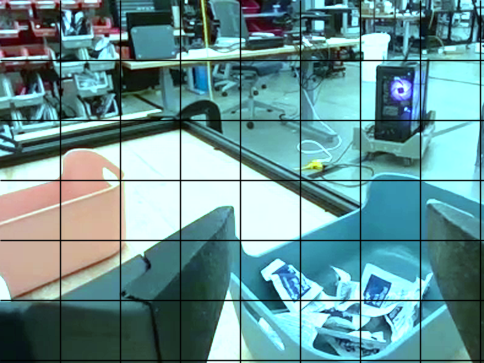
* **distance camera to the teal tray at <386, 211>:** 14.9 inches
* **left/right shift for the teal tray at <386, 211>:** 3.3 inches right
